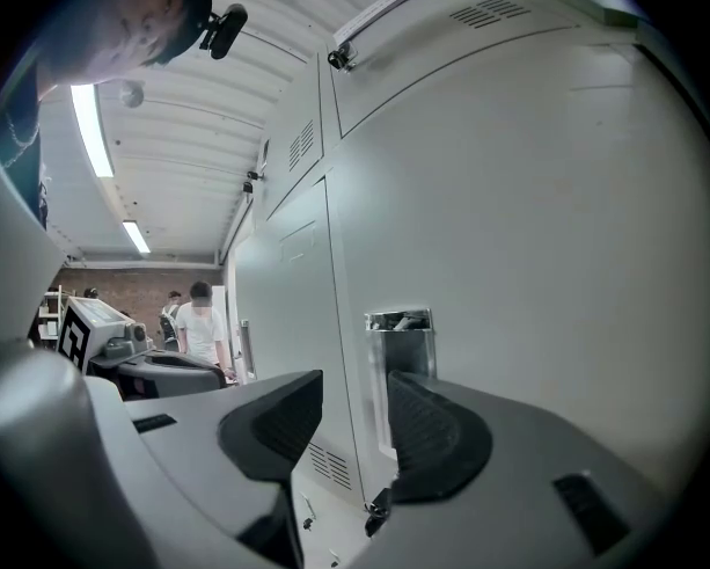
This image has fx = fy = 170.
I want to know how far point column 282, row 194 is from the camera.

I'd estimate 9.9 in.

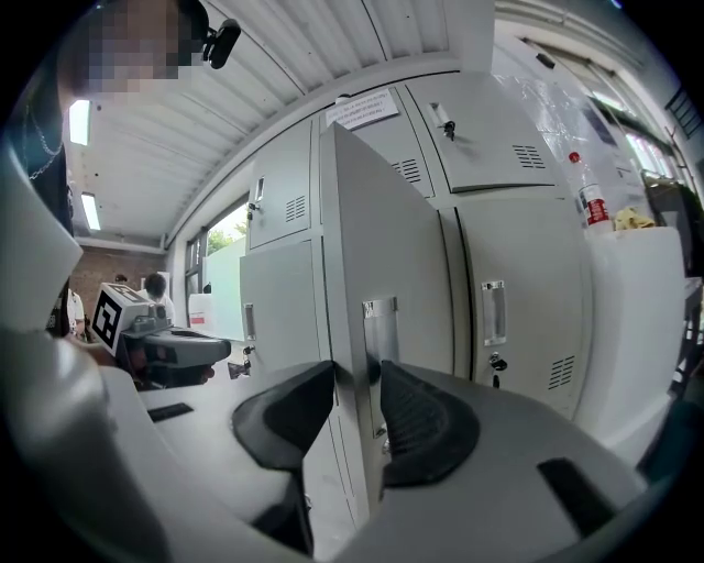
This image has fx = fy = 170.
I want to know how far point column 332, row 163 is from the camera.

I'd estimate 4.2 in.

